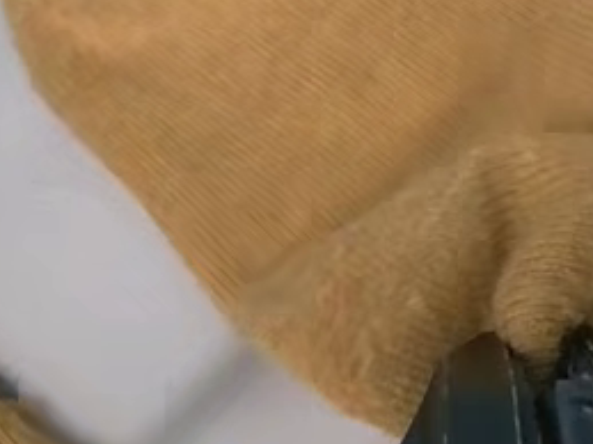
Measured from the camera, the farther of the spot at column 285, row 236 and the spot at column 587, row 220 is the spot at column 285, row 236.
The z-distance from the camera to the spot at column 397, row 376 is 91 millimetres.
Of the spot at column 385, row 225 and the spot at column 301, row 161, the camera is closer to the spot at column 385, row 225.
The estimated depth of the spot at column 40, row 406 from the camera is 146 millimetres.
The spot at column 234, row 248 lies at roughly 131 millimetres from the camera.
